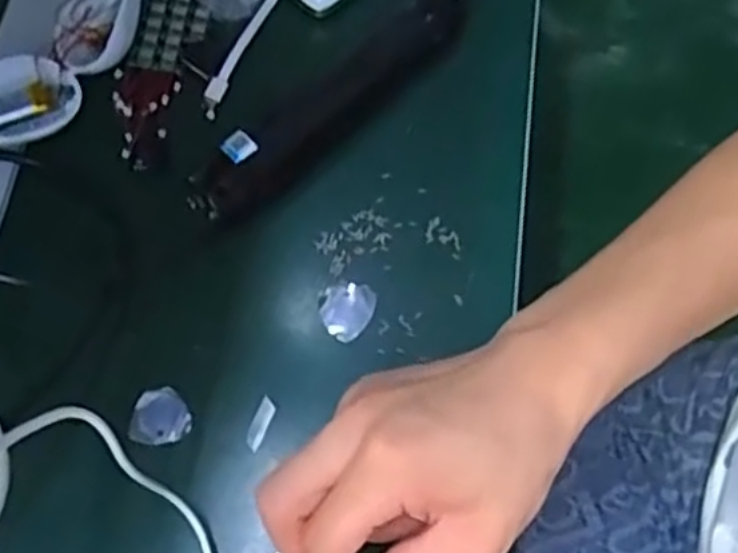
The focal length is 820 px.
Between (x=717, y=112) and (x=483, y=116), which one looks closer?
(x=483, y=116)

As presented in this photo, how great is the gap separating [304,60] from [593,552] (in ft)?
1.205

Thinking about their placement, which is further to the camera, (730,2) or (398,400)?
(730,2)

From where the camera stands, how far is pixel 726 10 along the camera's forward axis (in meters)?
1.407

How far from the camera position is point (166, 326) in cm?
44.8

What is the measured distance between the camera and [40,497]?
428 mm

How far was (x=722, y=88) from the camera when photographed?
1.358 meters

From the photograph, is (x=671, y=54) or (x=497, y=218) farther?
(x=671, y=54)

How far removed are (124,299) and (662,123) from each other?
3.620ft

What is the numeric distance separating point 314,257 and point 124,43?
0.172m

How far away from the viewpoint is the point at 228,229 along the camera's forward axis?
0.466 metres

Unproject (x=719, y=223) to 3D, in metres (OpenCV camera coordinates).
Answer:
(0.152, -0.023, 0.363)

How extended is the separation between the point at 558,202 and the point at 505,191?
2.526 feet

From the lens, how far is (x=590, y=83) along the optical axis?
1357mm

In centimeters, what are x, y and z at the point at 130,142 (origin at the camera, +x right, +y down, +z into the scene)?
(-14.2, -8.0, 48.1)

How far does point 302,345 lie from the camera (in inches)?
17.66

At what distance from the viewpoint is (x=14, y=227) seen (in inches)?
18.19

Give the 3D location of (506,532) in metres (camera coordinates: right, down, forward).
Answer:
(0.052, 0.096, 0.316)

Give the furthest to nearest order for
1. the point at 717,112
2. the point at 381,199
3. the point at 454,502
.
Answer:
the point at 717,112 → the point at 381,199 → the point at 454,502

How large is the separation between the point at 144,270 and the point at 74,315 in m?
0.046

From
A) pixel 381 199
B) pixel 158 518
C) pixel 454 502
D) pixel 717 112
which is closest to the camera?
pixel 454 502

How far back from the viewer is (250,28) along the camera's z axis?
0.519m

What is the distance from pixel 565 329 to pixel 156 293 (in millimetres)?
228
